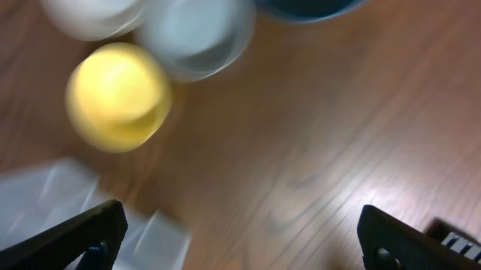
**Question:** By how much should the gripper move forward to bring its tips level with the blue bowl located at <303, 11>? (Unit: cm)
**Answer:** 24.4 centimetres along the approach axis.

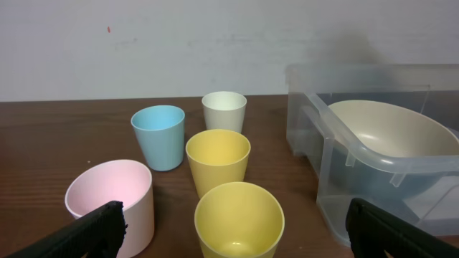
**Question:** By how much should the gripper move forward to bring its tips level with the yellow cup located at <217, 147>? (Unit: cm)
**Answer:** 20.3 centimetres along the approach axis.

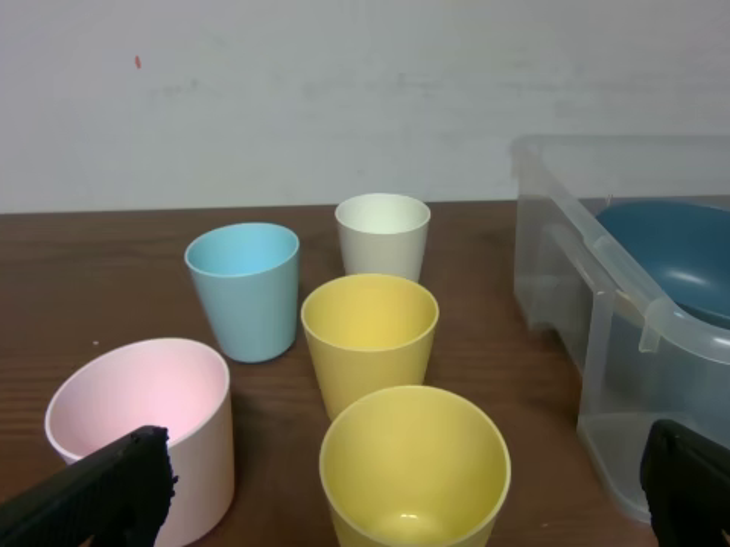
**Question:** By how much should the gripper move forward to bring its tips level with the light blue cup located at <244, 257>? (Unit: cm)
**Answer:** 26.2 centimetres along the approach axis.

